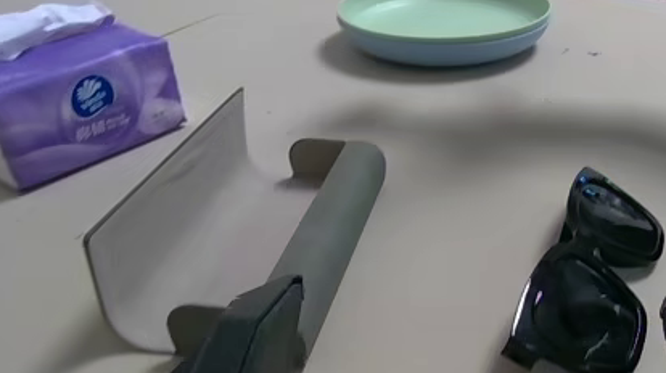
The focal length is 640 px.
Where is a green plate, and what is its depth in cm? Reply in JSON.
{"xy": [436, 8], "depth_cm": 62.6}
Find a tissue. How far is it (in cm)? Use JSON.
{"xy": [79, 100], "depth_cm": 38.0}
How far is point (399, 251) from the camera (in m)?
0.328
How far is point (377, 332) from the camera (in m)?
0.282
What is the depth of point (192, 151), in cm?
31.3
